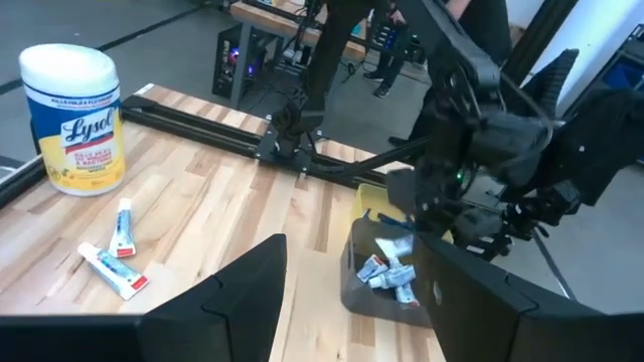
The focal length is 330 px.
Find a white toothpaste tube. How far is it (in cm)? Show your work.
Position in the image: (124, 280)
Edges: (83, 242), (138, 291)
Span in the image = √((138 - 83)² + (291 - 242)²) = 74 px
Actual span ≈ 10.6 cm
Depth = focal length · actual span / span in the image = 330 · 10.6 / 74 = 47.3 cm
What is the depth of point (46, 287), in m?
0.41
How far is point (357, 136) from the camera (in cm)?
275.8
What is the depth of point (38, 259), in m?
0.43
